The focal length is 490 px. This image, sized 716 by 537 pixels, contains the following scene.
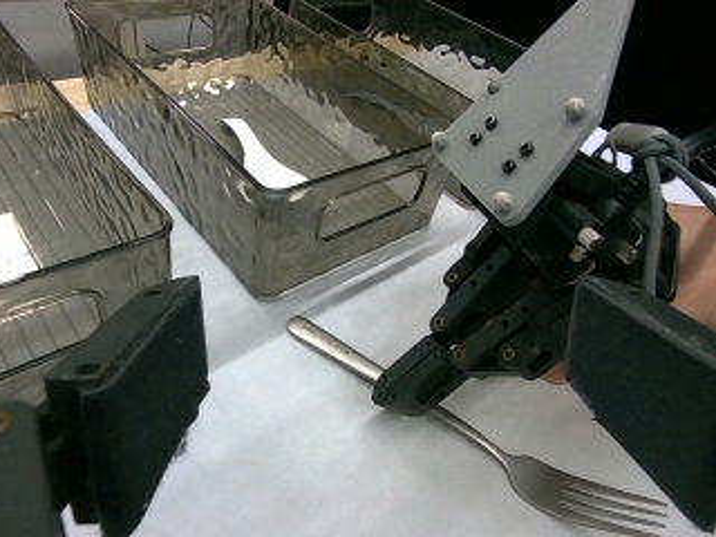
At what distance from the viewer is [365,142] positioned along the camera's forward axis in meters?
0.380

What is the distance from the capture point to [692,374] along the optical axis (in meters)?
0.070

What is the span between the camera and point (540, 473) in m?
0.231

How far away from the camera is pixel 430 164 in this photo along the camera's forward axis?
296 mm

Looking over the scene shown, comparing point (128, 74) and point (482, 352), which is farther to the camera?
point (128, 74)

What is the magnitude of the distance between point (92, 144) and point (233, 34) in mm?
245

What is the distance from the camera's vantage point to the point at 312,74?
1.307 ft

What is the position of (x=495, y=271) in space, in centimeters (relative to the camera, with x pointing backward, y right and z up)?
(-20.9, 5.9, -0.1)

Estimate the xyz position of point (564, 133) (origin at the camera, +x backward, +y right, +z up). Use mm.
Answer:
(-147, 62, 41)

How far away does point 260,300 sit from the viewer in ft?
0.901

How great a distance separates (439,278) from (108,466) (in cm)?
26.9

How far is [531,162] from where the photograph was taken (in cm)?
15.2

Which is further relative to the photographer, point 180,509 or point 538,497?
point 538,497

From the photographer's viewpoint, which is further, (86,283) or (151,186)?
(151,186)

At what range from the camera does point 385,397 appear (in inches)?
8.79

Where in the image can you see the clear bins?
(245,168)

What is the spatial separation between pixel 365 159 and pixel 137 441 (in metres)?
0.337

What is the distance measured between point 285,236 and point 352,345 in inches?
2.77
